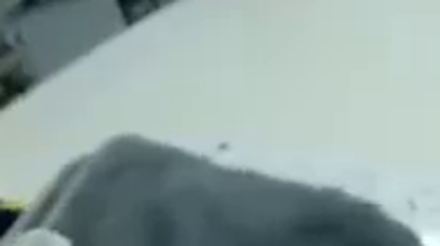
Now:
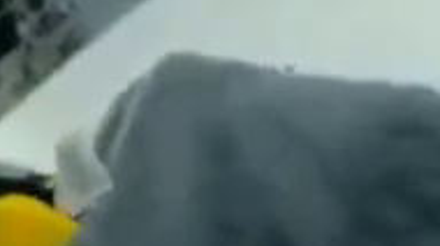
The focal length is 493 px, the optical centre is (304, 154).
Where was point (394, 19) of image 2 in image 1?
[327, 103]
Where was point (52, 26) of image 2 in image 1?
out of view
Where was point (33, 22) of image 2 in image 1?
out of view
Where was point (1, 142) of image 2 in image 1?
out of view
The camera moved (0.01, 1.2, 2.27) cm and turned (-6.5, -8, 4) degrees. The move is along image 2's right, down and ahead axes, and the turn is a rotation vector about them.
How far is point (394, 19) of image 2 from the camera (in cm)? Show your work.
Same point in image 1: (327, 103)
Lens distortion: too large to triangulate
Depth by eye: about 33.9 cm
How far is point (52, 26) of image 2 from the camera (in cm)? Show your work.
Same point in image 1: out of view, so can't triangulate
Depth by eye: about 345.4 cm
